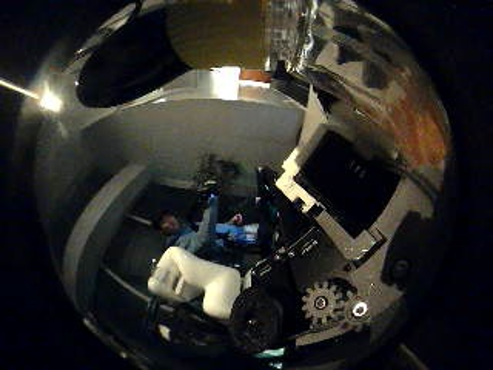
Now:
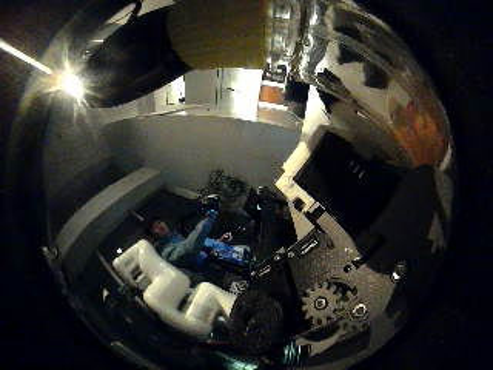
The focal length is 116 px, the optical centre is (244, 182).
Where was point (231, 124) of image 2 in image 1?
[219, 105]
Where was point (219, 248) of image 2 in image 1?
[233, 233]
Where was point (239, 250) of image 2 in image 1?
[252, 230]
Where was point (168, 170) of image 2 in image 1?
[155, 162]
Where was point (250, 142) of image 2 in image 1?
[241, 123]
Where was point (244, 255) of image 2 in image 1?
[257, 234]
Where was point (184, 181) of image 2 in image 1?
[173, 171]
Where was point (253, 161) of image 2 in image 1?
[245, 142]
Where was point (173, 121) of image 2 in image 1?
[157, 107]
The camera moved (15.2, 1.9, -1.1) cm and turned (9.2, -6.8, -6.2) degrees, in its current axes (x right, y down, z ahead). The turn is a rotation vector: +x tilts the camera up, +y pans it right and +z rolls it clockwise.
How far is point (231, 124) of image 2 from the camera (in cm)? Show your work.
Match in image 1: (219, 105)
Lens distortion: too large to triangulate
Estimated depth ≈ 172.5 cm
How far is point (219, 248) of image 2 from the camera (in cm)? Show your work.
Match in image 1: (233, 233)
Lens distortion: too large to triangulate
Estimated depth ≈ 85.1 cm
